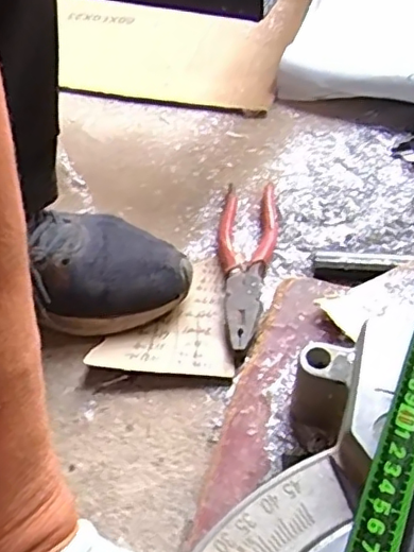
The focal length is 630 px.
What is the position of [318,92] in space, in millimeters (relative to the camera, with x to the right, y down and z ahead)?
(126, -206, 702)

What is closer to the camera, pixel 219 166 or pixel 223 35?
pixel 219 166

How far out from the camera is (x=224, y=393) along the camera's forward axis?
0.490 m

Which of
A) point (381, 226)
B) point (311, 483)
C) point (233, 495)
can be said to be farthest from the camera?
point (381, 226)

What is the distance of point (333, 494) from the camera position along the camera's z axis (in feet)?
1.168

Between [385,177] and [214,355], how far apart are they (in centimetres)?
27.1

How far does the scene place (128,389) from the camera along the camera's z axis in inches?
19.88

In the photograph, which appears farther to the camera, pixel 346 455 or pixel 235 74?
pixel 235 74

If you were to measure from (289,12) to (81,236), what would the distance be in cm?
48.3

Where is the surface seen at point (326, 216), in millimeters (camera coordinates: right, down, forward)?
(115, -58, 604)

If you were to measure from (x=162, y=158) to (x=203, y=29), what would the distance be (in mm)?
248

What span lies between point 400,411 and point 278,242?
0.281 meters

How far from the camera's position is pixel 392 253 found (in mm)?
556

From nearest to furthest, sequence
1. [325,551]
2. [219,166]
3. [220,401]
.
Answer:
[325,551] < [220,401] < [219,166]

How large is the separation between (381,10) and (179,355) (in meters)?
0.707

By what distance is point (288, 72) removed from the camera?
726mm

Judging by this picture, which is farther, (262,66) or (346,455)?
(262,66)

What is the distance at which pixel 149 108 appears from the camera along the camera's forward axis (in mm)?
736

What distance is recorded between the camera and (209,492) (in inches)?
16.32

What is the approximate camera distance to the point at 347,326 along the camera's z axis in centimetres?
48.1

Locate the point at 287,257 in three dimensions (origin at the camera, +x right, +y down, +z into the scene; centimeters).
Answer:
(7.4, -1.7, 57.8)

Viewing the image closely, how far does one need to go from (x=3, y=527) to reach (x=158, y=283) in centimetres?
27.6

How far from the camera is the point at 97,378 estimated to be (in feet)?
1.685
